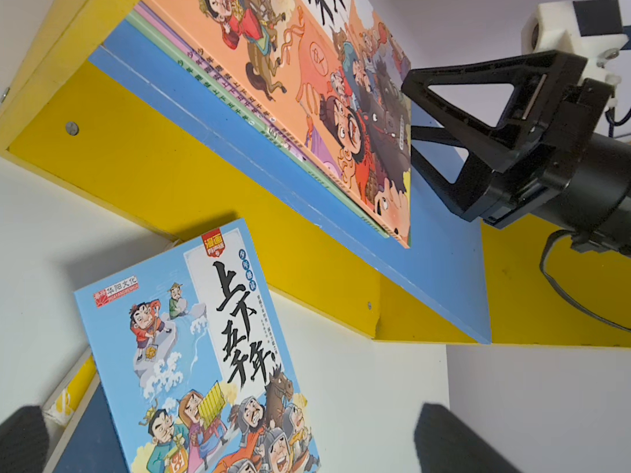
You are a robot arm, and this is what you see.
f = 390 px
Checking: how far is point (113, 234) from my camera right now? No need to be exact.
About 0.27 meters from the camera.

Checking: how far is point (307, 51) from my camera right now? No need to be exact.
About 0.23 meters from the camera.

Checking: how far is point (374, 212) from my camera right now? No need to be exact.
About 0.27 meters from the camera.

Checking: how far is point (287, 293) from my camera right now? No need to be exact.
About 0.43 meters from the camera.

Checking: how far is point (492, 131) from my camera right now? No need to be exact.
About 0.28 meters from the camera.

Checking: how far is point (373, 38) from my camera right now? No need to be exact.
About 0.31 meters from the camera.

